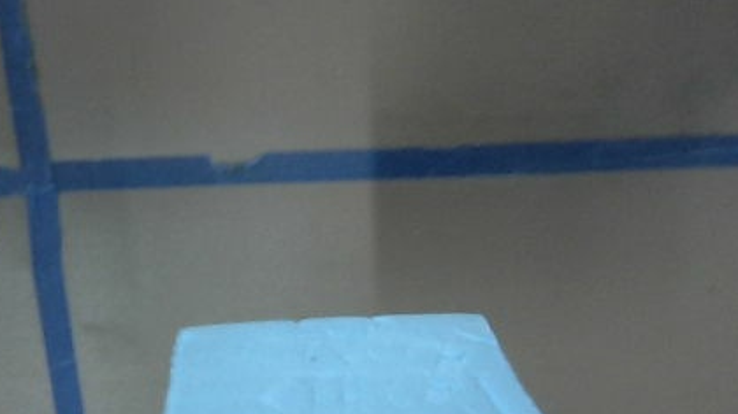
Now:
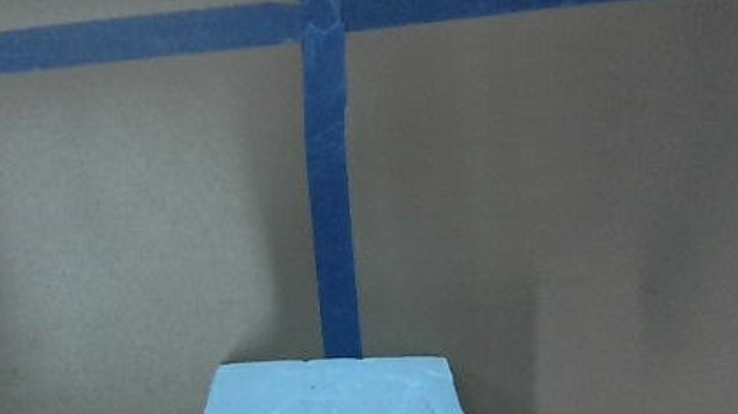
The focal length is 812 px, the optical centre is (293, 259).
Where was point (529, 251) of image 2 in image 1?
hidden
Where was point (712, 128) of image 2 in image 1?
[333, 278]
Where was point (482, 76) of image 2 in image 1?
[161, 230]
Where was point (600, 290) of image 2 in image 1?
hidden
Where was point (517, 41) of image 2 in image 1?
[185, 207]
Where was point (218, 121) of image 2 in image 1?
out of view
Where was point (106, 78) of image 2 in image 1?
out of view
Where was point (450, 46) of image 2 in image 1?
[136, 207]
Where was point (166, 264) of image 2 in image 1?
out of view
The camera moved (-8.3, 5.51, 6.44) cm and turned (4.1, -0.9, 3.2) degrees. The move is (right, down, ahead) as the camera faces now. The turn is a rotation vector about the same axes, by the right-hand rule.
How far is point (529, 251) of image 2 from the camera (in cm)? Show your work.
In image 1: hidden, so can't triangulate
Estimated depth ≈ 20.5 cm
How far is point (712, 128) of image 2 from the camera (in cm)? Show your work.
In image 1: (333, 278)
Lens distortion: small
Without the rotation = (333, 278) rotated by (-4.1, 0.9, -3.2) degrees = (349, 334)
Parallax in x = 349 - 712 = -363 px
Pixels from centre = 349 - 293 = 56 px
Depth = (focal length × move right - pixels from centre × move ahead) / parallax = (812 × (-8.3) - 56 × 6.44) / (-363) = (-6739.6 - 360.64) / (-363) = -7100.24 / (-363) = 19.6 cm
